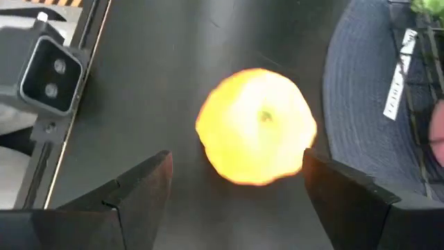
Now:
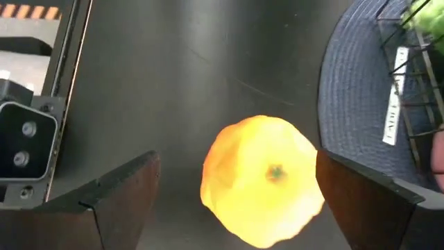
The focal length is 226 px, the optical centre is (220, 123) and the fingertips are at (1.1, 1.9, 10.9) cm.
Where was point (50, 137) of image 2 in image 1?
[75, 79]
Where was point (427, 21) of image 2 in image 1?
[435, 3]
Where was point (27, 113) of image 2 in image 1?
[58, 52]
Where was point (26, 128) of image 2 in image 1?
[57, 65]
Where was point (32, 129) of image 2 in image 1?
[62, 67]
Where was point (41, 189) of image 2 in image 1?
[63, 128]
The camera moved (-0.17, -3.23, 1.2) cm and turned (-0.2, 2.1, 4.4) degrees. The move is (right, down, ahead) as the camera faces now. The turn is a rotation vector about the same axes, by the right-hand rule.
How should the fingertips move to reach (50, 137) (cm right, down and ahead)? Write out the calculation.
Match in image 1: (75, 79)
Lens distortion: small
Without the rotation = (75, 79) rotated by (0.2, -2.1, -4.4) degrees = (60, 89)
Parallax in y = 89 − 137 = -48 px
Pixels from centre = 89 − 123 = -34 px
Depth = (focal length × move down − pixels from centre × move ahead) ÷ parallax = (226 × (-3.23) − (-34) × 1.2) ÷ (-48) = (-729.98 − (-40.8)) ÷ (-48) = -689.18 ÷ (-48) = 14.4 cm
Right of the camera ≈ -11.0 cm
Down from the camera ≈ 0.9 cm
From the fingertips = (right, down, depth) − fingertips = (-11.0, 0.9, 14.4) − (1.1, 1.9, 10.9) = (-12.1, -1.0, 3.5) cm
Between the fingers? no
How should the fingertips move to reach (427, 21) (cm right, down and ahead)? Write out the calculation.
Match in image 1: (435, 3)
Lens distortion: small
Without the rotation = (435, 3) rotated by (0.2, -2.1, -4.4) degrees = (411, -9)
Parallax in y = -9 − 21 = -30 px
Pixels from centre = -9 − 123 = -132 px
Depth = (focal length × move down − pixels from centre × move ahead) ÷ parallax = (226 × (-3.23) − (-132) × 1.2) ÷ (-30) = (-729.98 − (-158.4)) ÷ (-30) = -571.58 ÷ (-30) = 19.1 cm
Right of the camera ≈ 17.7 cm
Down from the camera ≈ -8.8 cm
From the fingertips = (right, down, depth) − fingertips = (17.7, -8.8, 19.1) − (1.1, 1.9, 10.9) = (16.6, -10.7, 8.2) cm
Between the fingers? no
